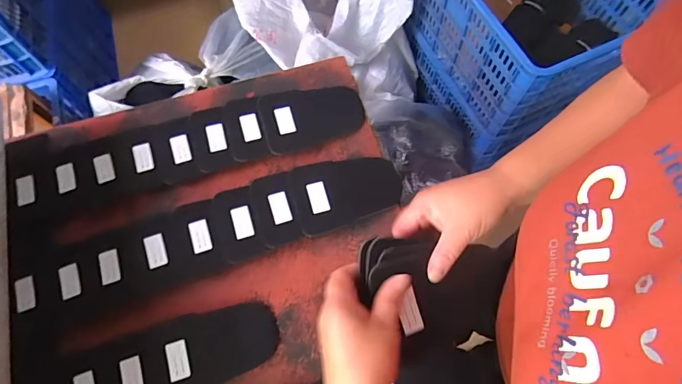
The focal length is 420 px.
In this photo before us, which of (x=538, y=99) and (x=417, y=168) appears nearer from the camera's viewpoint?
(x=538, y=99)

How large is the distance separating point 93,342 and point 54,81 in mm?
908

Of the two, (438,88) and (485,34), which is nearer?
(485,34)

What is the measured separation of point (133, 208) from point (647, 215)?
535 mm

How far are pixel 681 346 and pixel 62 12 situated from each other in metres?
1.58

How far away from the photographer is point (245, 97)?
59.0 cm

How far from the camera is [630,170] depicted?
270 mm

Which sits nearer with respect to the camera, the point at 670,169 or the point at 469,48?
the point at 670,169

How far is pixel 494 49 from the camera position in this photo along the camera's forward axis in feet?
3.18

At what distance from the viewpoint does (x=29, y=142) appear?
0.57 m

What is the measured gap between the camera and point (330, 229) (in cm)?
52.0

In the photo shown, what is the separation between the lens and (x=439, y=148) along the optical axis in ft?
3.91

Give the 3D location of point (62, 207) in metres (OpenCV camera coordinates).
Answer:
(-0.356, 0.019, 0.537)

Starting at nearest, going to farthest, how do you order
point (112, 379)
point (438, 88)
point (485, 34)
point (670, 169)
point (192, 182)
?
point (670, 169)
point (112, 379)
point (192, 182)
point (485, 34)
point (438, 88)

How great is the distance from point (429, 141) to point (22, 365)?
992 millimetres

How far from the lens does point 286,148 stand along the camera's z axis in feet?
1.83

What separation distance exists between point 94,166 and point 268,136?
231 millimetres

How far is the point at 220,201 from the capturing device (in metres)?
0.53

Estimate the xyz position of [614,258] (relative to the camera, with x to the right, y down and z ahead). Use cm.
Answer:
(16.8, 4.1, 25.8)

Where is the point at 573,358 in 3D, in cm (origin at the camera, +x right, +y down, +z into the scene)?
(14.1, 10.1, 25.5)

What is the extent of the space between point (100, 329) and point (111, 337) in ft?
0.05

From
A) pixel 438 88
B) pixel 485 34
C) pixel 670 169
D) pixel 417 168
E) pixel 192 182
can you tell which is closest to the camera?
pixel 670 169

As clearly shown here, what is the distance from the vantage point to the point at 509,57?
93.1 cm
